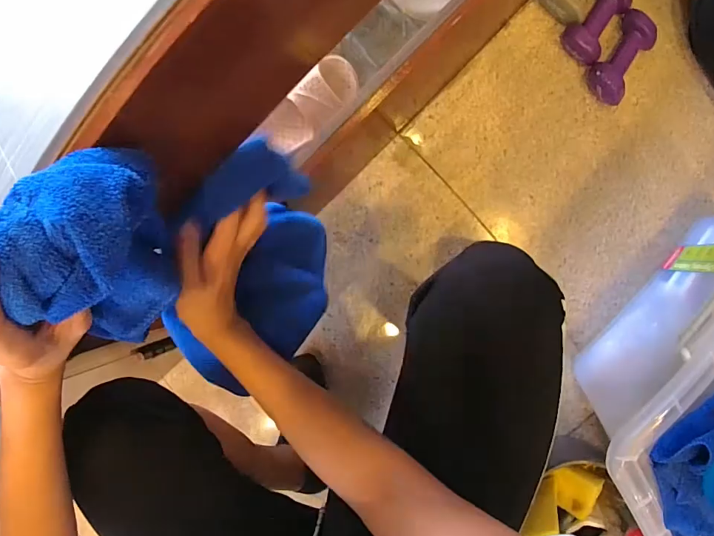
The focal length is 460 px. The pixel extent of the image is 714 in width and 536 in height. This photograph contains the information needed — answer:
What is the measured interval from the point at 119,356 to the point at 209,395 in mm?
353

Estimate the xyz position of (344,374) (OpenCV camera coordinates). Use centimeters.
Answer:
(-1.6, 16.8, 71.1)

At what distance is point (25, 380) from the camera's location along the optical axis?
23.4cm

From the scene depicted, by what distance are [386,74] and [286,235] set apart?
21.5 cm

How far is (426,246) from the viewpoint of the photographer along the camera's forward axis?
67.4 centimetres

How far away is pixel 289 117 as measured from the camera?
745 mm

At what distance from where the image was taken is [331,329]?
0.712 metres

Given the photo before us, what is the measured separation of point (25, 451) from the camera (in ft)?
0.769

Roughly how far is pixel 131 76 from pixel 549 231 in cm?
60.1

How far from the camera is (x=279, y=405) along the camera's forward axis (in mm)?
372

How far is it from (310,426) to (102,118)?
282 millimetres

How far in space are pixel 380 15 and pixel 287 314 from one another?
54.8 centimetres

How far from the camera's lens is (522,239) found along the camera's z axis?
0.643 m

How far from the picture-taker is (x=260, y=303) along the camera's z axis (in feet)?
1.462

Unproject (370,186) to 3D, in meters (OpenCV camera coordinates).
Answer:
(0.022, -0.122, 0.680)

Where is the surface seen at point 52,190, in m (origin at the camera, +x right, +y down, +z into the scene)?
(-0.136, -0.035, 0.169)

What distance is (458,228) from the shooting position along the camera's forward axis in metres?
0.663
